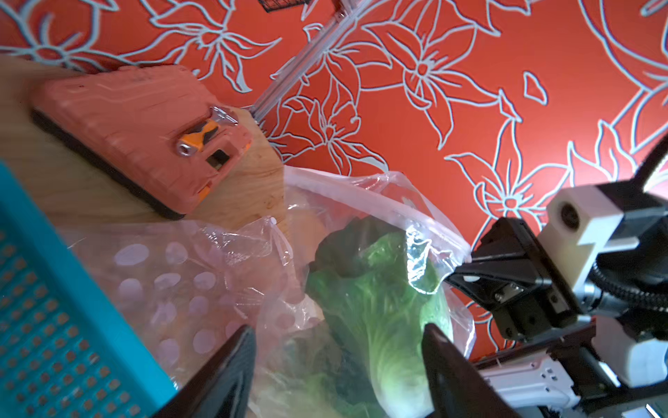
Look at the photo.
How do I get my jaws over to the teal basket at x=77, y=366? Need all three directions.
In the end effector's own frame, reaching the teal basket takes a move of 0.170 m to the left, 0.070 m down and 0.029 m forward.
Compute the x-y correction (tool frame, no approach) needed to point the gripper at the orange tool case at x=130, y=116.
Relative to where the gripper currently aims, the orange tool case lies 0.272 m to the left and 0.043 m up.
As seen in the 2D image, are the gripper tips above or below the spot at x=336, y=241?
The gripper tips appear below the spot at x=336, y=241 in the 2D image.
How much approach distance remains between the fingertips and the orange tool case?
Counting only the direction the gripper points, the orange tool case is ahead of the jaw tips by 0.259 m.
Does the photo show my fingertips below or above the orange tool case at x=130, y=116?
The fingertips appear below the orange tool case at x=130, y=116 in the photo.
